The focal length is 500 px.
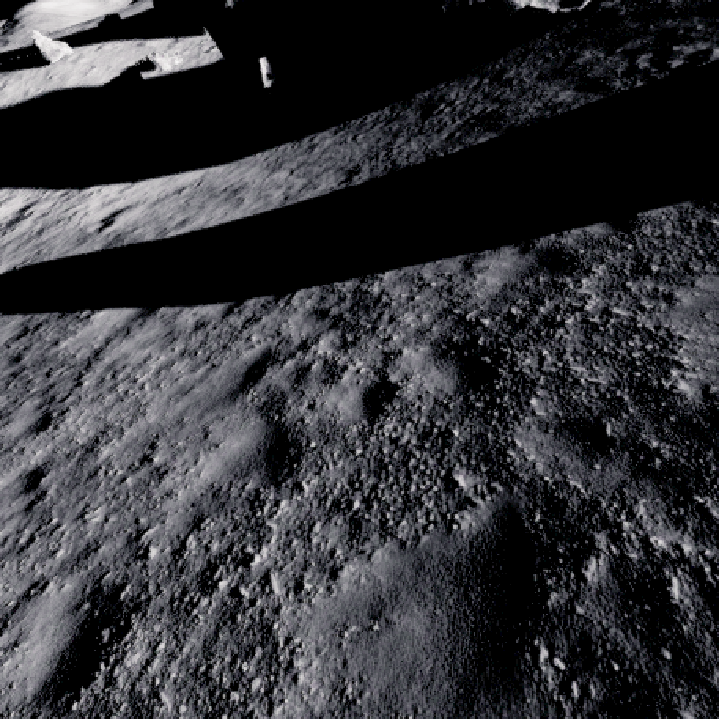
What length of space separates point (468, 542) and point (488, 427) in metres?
1.19

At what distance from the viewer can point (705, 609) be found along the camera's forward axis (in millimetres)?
2720

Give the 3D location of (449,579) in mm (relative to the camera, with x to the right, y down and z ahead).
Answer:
(581, 1445, 3305)

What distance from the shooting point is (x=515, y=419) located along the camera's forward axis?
4.38 meters

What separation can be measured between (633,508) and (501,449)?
41.4 inches

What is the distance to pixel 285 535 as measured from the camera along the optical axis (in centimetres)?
404

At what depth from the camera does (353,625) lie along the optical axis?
323cm

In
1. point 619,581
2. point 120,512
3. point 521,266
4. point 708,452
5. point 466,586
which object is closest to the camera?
point 619,581

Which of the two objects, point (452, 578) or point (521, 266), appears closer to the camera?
point (452, 578)

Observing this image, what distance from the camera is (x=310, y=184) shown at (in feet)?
42.9

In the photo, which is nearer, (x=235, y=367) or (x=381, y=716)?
(x=381, y=716)

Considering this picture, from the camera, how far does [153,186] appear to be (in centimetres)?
1722

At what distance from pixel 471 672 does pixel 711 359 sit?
315cm

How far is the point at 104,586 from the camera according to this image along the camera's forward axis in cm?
410

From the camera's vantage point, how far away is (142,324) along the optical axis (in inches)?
346

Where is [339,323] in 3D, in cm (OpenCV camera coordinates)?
(-29, -49, 683)

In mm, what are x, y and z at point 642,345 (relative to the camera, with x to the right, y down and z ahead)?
(2523, -123, 4613)

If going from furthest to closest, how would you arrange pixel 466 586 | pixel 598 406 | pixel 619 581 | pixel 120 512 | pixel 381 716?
pixel 120 512
pixel 598 406
pixel 466 586
pixel 619 581
pixel 381 716

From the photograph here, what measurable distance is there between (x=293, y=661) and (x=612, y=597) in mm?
1953

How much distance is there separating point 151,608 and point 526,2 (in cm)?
1680

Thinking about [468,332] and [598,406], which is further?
[468,332]

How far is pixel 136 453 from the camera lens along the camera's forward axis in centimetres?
558

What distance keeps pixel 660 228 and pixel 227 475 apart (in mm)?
5738
